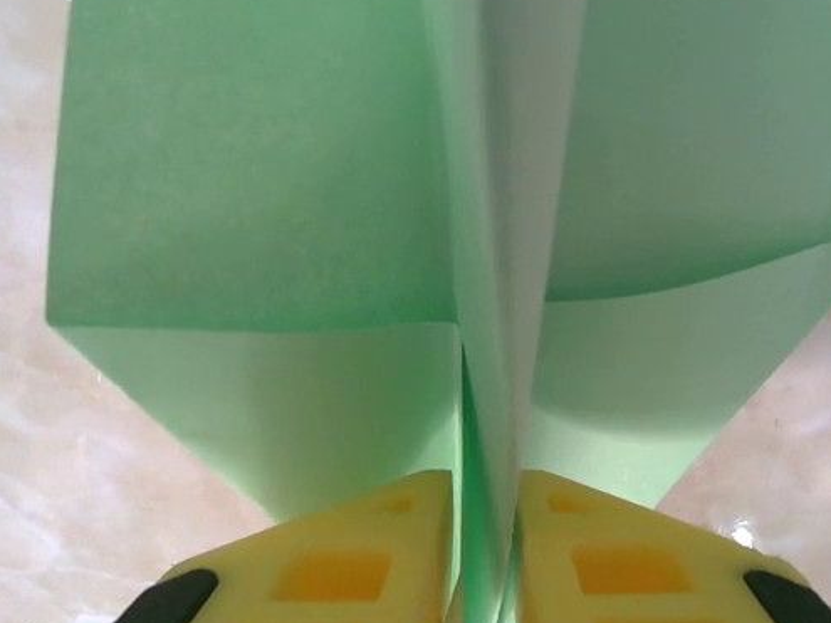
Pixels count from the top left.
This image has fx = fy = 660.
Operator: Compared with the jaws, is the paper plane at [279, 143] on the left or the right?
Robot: left
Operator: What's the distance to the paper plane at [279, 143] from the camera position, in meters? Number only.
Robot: 0.087
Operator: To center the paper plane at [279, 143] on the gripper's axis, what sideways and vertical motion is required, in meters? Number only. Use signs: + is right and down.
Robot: (-0.027, -0.047)
